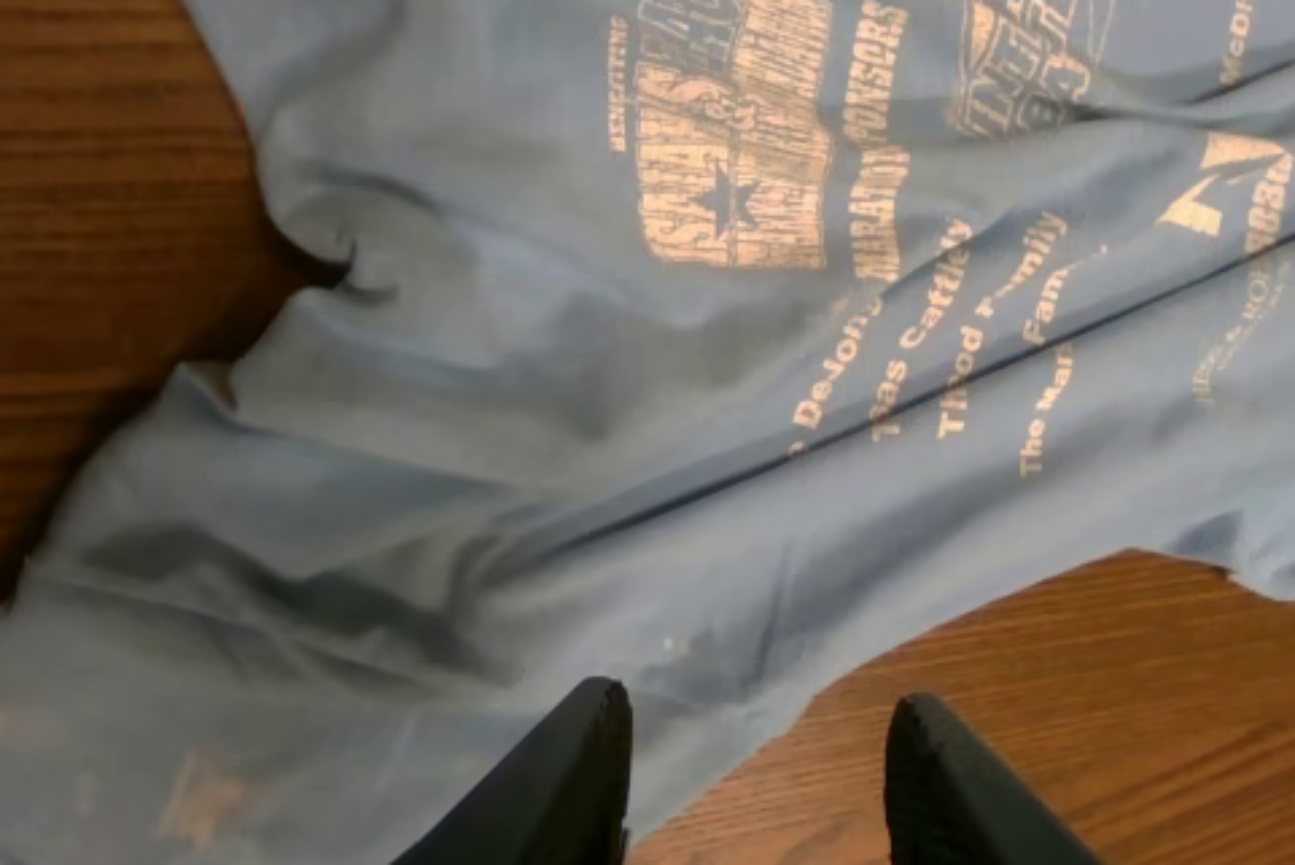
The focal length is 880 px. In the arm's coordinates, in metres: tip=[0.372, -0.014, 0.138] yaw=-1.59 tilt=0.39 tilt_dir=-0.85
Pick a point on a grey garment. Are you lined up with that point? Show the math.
Grey garment: at (938, 262)
Spot straight below the gripper: (599, 435)
Error right in the image ~ 0.097 m
Error up in the image ~ 0.047 m
Image right, in the arm's axes = (cos(yaw), sin(yaw)) = (cos(-1.59), sin(-1.59)) = (-0.019, -1.000)
Image up, in the arm's axes = (-sin(yaw), cos(yaw)) = (1.000, -0.019)
Move = error right * image right + error up * image up = 0.097 * (-0.019, -1.000) + 0.047 * (1.000, -0.019) = (0.045, -0.098) m
Target = tip + move = (0.372, -0.014) + (0.045, -0.098) = (0.417, -0.112) m
Distance to move = sqrt(0.045**2 + (-0.098)**2) = 0.108 m
Lined up (within 0.02 m)? 0.108 >= 0.02, so no
